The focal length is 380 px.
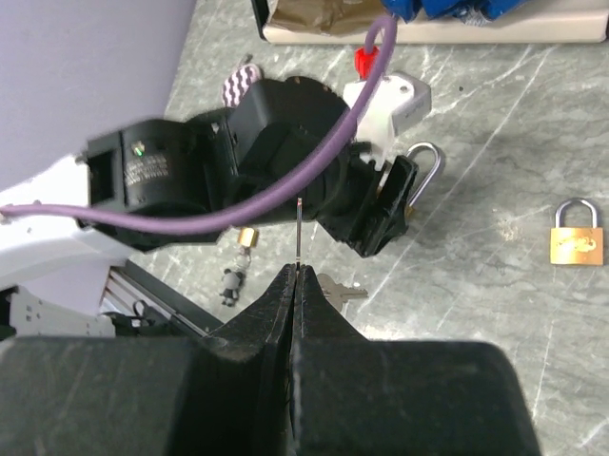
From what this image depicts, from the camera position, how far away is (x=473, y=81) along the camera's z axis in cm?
39.9

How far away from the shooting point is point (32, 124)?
0.683 m

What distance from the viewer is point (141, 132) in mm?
236

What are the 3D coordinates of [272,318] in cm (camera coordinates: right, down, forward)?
(-0.9, 2.2, 9.1)

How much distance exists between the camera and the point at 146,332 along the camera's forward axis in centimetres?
62.4

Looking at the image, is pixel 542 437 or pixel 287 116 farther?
pixel 542 437

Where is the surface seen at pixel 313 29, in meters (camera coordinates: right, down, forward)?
(0.003, -0.267, 0.506)

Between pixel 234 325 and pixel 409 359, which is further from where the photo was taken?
pixel 234 325

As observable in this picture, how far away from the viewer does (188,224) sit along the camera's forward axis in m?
0.212

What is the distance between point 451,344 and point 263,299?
0.250ft

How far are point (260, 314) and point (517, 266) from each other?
32.2 centimetres

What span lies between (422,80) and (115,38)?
25.68 inches

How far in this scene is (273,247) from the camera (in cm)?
54.4

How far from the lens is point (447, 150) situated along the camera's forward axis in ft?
1.325

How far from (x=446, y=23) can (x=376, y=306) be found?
0.317 metres

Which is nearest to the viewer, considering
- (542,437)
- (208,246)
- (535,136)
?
(542,437)

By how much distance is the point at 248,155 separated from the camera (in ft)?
0.723
